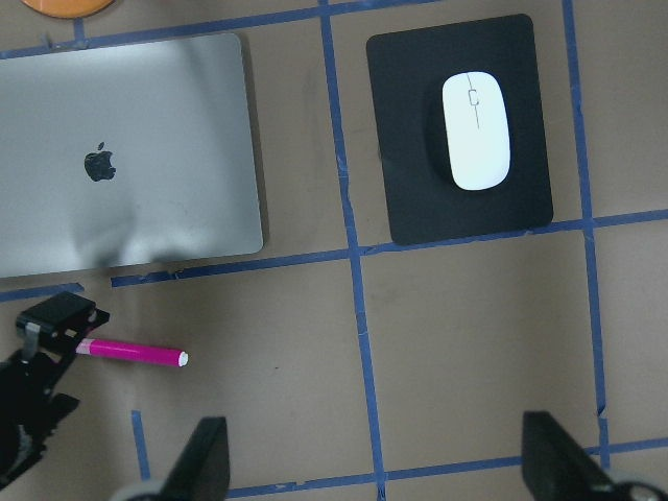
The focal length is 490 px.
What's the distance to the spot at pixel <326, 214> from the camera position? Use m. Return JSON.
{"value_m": 0.493}
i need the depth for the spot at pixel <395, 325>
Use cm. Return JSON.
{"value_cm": 50.1}
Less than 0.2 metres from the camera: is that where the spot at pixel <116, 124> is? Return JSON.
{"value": false}
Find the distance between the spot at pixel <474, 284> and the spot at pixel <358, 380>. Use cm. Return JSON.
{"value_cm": 15.6}
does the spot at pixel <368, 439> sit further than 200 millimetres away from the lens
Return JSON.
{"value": true}
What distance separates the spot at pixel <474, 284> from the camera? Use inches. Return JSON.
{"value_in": 19.6}
